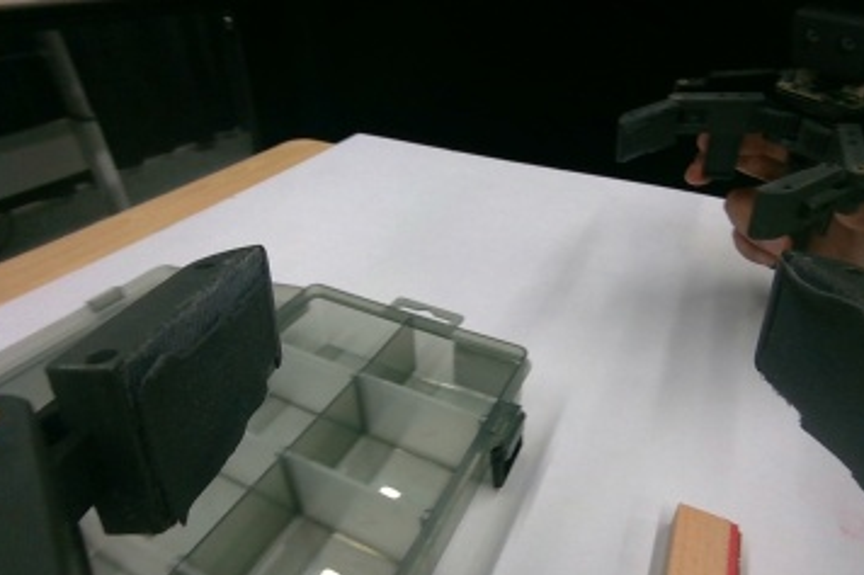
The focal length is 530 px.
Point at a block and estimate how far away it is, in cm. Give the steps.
Position in the image: (700, 547)
Edges: (668, 543), (741, 543)
Size in pixels = 741 - 668 = 73 px
Real size ≈ 2.9 cm
Distance from the camera = focal length · real size / size in pixels = 530 · 2.9 / 73 = 21.1 cm
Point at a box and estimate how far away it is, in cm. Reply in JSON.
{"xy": [357, 425], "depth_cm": 25.0}
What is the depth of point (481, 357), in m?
0.264
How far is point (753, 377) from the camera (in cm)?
30.2
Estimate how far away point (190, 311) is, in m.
0.070
